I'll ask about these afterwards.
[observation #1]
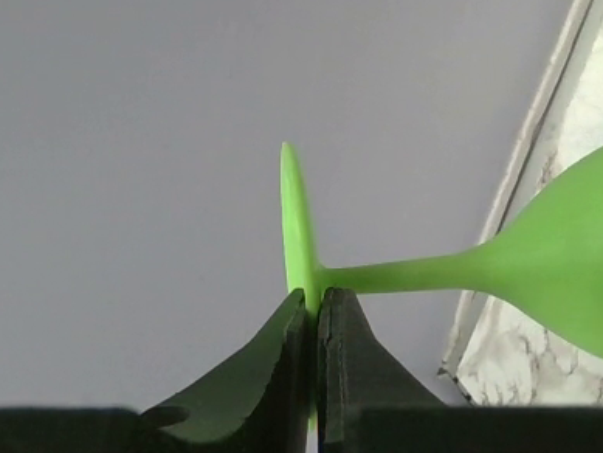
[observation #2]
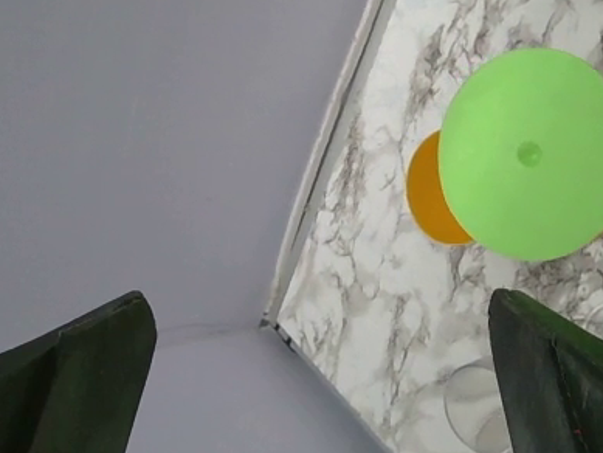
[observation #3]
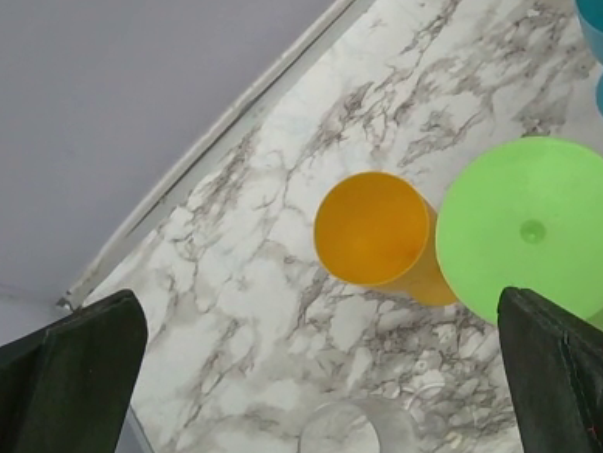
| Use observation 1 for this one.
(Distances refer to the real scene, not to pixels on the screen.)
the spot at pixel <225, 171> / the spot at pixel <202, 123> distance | 4.9 cm |
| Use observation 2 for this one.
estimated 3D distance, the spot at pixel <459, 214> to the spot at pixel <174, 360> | 61.6 cm |
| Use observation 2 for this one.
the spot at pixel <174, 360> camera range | 78.1 cm |
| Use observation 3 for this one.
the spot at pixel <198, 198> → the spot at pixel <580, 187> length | 53.9 cm |
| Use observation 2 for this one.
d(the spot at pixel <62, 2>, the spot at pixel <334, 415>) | 54.5 cm |
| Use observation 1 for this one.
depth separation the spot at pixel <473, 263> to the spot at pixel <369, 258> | 47.3 cm |
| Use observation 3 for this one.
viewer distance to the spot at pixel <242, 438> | 61.6 cm |
